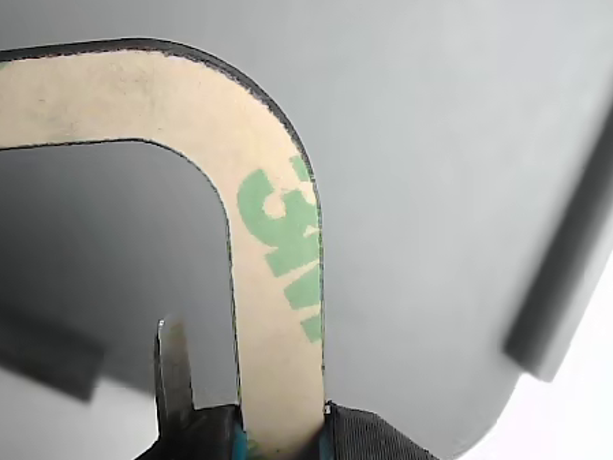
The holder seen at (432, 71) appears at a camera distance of 24 cm.
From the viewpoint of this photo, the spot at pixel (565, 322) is 23 cm away.
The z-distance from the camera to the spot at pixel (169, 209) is 24 cm.
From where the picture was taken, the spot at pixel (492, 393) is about 25 cm away.
